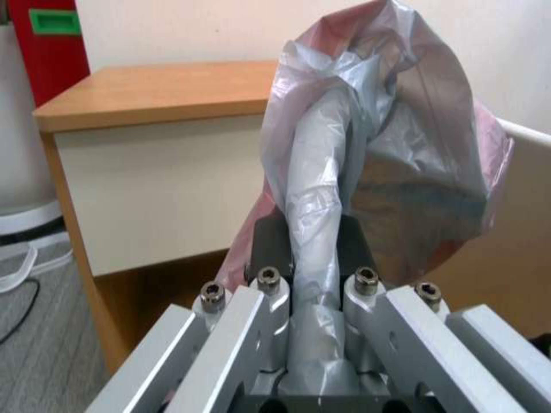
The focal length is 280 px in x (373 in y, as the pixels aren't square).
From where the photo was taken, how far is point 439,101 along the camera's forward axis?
0.378ft

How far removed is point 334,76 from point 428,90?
4.2 centimetres

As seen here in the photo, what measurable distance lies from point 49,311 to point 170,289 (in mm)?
336

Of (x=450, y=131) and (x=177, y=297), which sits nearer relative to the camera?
(x=450, y=131)

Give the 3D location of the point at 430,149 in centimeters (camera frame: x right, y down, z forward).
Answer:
(6.9, -1.9, 12.4)

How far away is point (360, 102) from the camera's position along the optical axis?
105 mm

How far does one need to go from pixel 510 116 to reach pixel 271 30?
0.92 metres

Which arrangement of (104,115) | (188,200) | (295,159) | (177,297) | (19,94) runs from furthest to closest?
1. (19,94)
2. (177,297)
3. (188,200)
4. (104,115)
5. (295,159)

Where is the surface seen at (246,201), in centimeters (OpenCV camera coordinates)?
(-4.0, -0.4, 39.4)

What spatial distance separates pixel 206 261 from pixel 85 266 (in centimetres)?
38.3

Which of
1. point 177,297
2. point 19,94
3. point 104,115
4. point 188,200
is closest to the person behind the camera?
point 104,115

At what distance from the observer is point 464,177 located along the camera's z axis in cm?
12.9

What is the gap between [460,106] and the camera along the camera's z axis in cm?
11.5

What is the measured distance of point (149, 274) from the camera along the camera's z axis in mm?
688

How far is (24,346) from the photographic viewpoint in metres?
0.63

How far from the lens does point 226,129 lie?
1.138ft

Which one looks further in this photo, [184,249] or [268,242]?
[184,249]

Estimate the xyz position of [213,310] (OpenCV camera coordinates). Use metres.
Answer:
(-0.020, 0.026, 0.092)

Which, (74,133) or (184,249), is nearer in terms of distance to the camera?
(74,133)

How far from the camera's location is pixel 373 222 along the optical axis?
0.486 feet

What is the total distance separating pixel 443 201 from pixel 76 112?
0.33m

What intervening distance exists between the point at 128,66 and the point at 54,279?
54.2 centimetres

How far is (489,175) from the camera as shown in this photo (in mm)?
133
